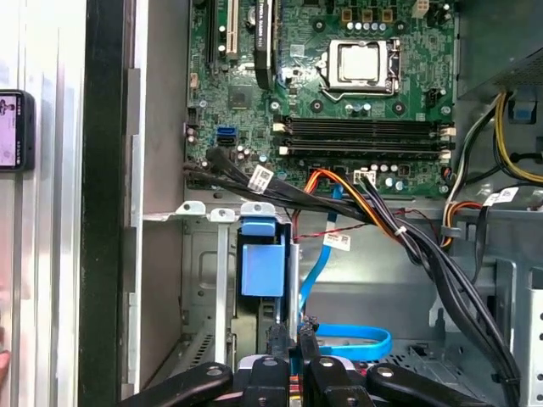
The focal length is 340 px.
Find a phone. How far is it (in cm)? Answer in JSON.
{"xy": [18, 106], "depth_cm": 31.8}
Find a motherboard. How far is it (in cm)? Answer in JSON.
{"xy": [304, 85], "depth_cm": 30.8}
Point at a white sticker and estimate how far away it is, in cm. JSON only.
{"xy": [260, 178], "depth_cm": 23.9}
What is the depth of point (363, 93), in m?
0.30
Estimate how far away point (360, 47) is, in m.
0.30
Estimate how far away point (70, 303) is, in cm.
33.5
